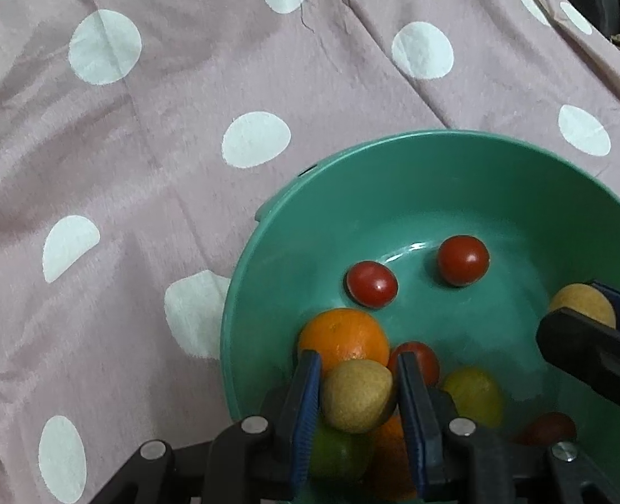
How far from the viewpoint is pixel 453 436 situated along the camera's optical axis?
66mm

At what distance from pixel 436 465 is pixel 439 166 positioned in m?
0.15

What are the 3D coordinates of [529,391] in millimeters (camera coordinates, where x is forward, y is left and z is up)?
(148, -119, -77)

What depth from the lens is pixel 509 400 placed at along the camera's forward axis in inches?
5.85

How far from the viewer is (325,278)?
0.618 ft

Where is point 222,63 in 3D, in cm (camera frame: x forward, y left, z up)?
(29.8, 9.3, 18.8)

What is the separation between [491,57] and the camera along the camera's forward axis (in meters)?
0.28

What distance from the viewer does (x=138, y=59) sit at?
241 millimetres

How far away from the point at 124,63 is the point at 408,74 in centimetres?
27.2

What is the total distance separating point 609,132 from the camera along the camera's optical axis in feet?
0.82

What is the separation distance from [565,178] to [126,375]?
11.59 inches

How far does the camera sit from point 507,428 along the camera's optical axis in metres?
0.14

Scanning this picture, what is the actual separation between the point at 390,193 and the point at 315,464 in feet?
0.46

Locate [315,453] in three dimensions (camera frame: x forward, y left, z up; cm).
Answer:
(10.8, 0.0, -7.2)

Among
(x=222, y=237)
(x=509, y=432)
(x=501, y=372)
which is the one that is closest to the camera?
(x=509, y=432)

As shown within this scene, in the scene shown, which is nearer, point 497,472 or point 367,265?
point 497,472

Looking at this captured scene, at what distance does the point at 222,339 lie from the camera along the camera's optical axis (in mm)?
119

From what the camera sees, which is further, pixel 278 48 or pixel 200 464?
pixel 278 48

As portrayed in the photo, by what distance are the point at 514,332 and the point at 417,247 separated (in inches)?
3.15

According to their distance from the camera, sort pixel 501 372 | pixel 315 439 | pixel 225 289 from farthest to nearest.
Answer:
pixel 225 289 > pixel 501 372 > pixel 315 439

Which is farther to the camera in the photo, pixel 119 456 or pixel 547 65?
pixel 547 65

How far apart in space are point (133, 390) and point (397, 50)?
0.38m

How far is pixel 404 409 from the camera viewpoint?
0.09 meters
